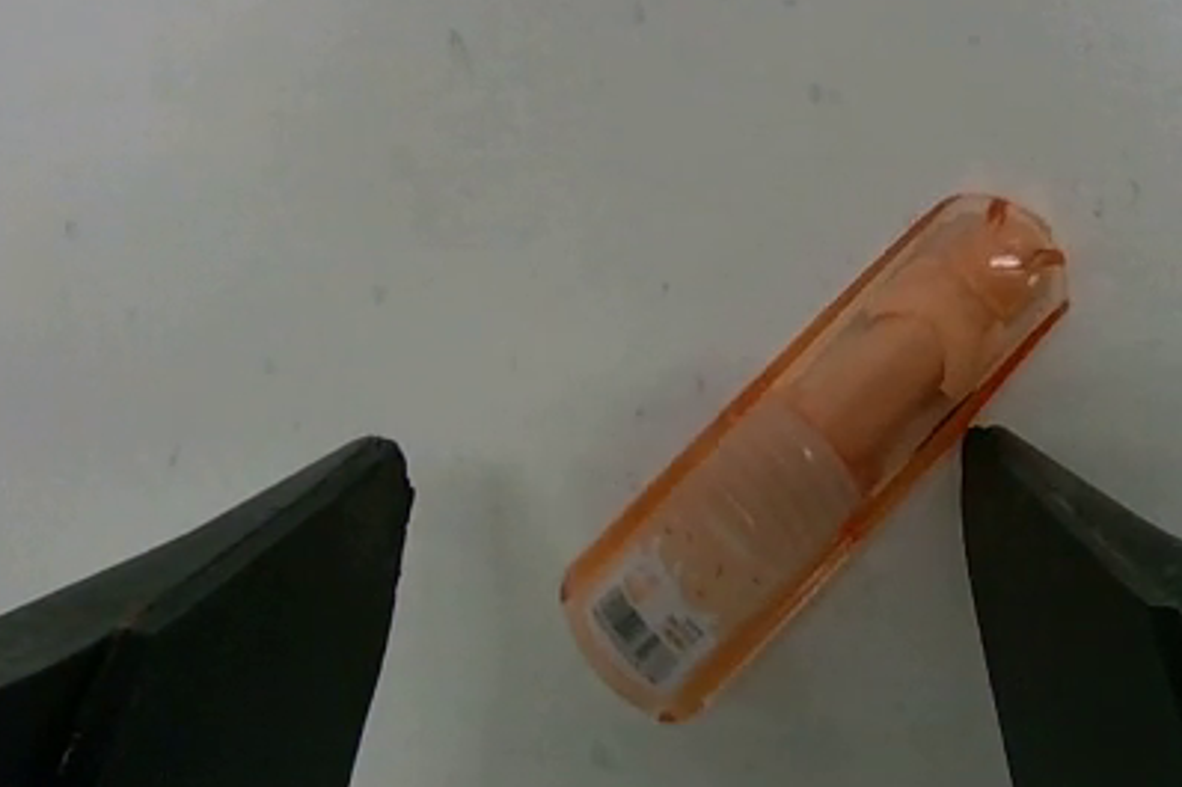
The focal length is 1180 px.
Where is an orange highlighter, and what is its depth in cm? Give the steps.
Pixel: (794, 473)
Endpoints: (599, 673), (1046, 226)
Size in the image = sqrt((1046 - 599)**2 + (673 - 226)**2) = 632 px
Actual size ~ 8.5 cm
Depth = focal length * actual size / size in the image = 1180 * 8.5 / 632 = 15.9 cm
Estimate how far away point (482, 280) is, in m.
0.18
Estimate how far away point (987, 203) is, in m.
0.15
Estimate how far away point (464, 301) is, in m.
0.18
